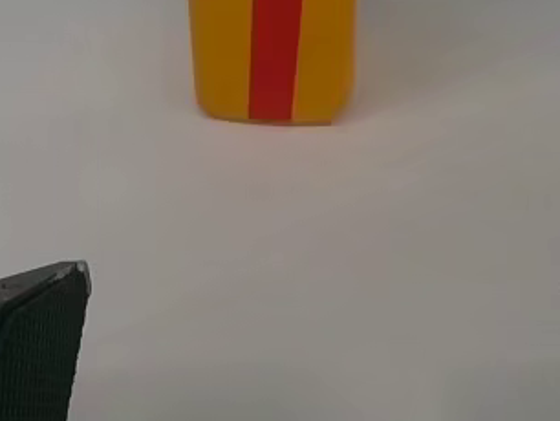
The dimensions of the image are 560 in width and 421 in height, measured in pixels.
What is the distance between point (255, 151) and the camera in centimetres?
18.7

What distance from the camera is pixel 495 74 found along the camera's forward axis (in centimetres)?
21.2

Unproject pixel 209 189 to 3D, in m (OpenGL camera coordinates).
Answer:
(-0.016, 0.005, -0.177)

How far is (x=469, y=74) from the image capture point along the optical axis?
21.2 centimetres

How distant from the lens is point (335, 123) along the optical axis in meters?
0.20

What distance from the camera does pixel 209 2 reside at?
174 millimetres

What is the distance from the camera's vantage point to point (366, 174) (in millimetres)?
181

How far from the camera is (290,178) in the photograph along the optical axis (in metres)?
0.18

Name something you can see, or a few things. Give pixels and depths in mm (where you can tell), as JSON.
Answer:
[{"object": "orange-yellow drink", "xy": [216, 11], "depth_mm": 175}, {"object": "pale table", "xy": [291, 387]}]

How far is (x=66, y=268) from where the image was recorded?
0.10 meters

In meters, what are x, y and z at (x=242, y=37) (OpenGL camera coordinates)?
(-0.009, 0.042, -0.179)
